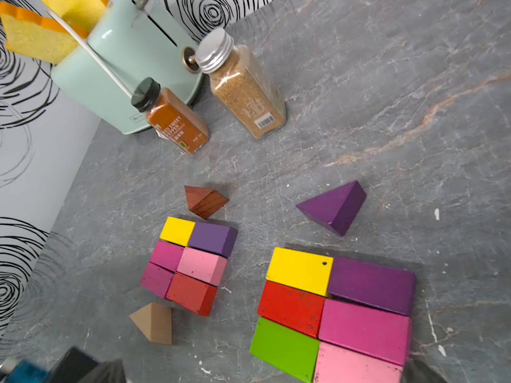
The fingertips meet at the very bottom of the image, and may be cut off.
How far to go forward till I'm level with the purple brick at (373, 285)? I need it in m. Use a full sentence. Moving straight along its axis, the tool tip reaches the level of the purple brick at (373, 285) after 0.106 metres.
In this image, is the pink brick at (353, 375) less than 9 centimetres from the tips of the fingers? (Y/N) N.
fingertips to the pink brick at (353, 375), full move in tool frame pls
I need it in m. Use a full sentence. The hand-frame displacement from the fingertips to the pink brick at (353, 375) is 0.061 metres right, 0.095 metres down and 0.068 metres forward.
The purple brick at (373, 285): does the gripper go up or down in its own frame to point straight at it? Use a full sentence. To aim directly at the purple brick at (373, 285), the end effector must shift, in its own frame, down.
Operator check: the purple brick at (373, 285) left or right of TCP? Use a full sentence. With the gripper as reference, the purple brick at (373, 285) sits to the right.
